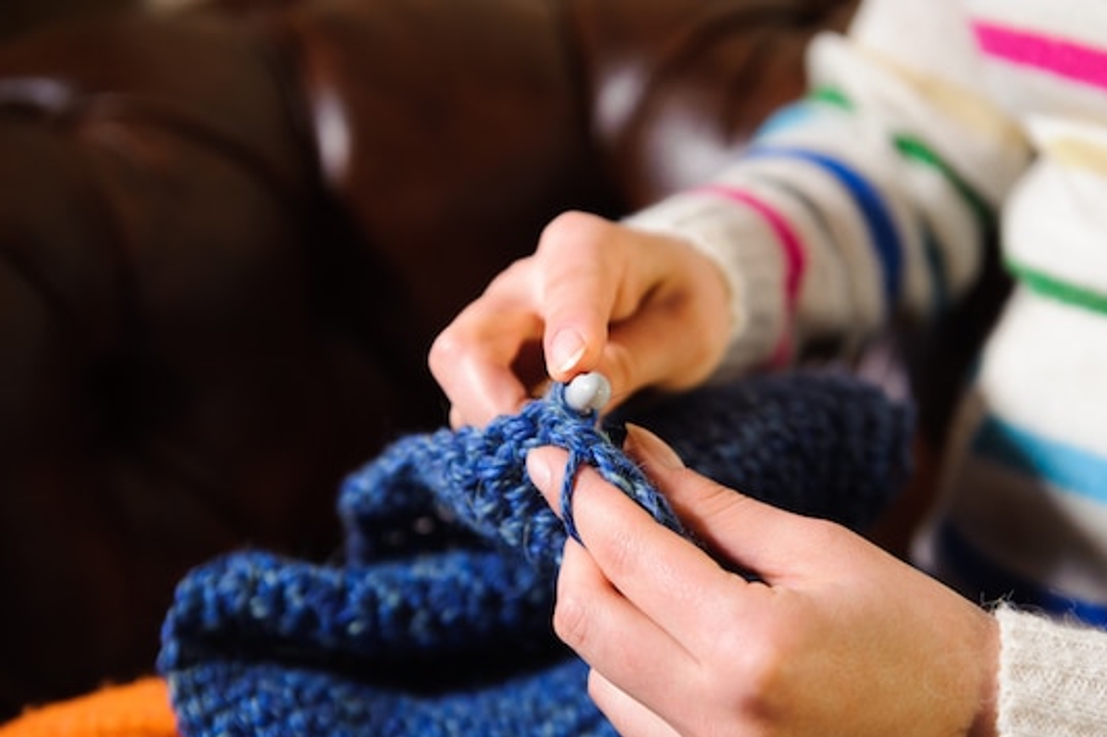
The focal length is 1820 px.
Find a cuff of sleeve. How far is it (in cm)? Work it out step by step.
Pixel: (736, 264)
Edges: (688, 192), (775, 351)
Span in pixels = sqrt((775 - 688)**2 + (351 - 192)**2) = 181 px
Real span ~ 6.3 cm
Distance = focal length * real span / span in pixels = 1820 * 6.3 / 181 = 63.3 cm
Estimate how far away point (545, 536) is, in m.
0.51
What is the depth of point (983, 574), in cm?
62.7
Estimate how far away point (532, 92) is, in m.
0.77
